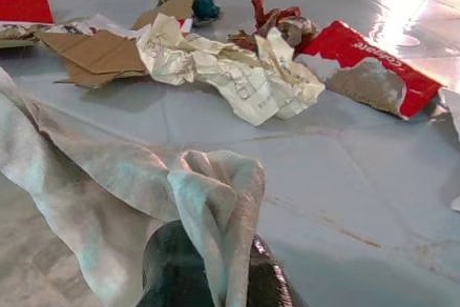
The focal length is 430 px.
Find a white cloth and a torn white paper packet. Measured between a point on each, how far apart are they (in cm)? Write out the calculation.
White cloth: at (104, 193), depth ~ 12.5 cm
Torn white paper packet: at (267, 85), depth ~ 26.7 cm
Gap in the image plane ~ 10.6 cm
Depth gap = 26.7 - 12.5 = 14.2 cm
Distance = sqrt(gap in the image plane**2 + depth gap**2) = sqrt(10.6**2 + 14.2**2) = 17.7 cm
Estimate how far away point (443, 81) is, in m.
0.386
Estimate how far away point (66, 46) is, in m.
0.343
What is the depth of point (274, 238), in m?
0.210
